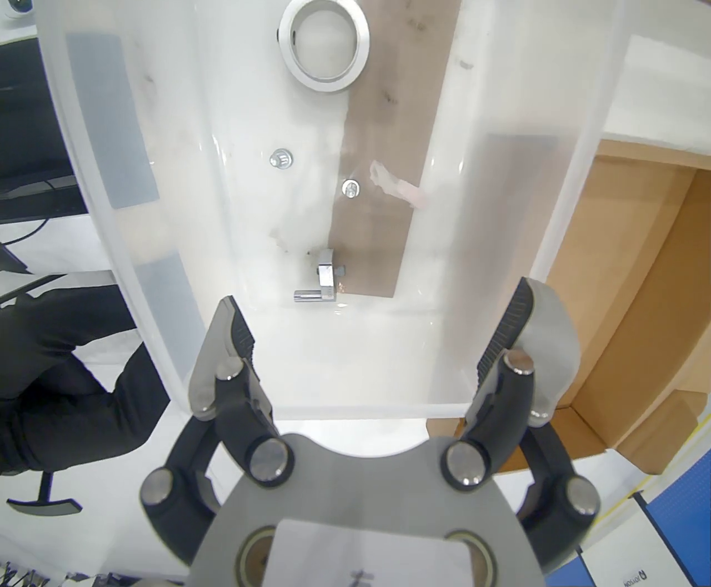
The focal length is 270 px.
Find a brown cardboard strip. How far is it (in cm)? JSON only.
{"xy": [393, 100], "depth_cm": 16.8}
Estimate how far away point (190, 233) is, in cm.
19.6
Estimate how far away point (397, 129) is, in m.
0.176
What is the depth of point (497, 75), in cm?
16.4
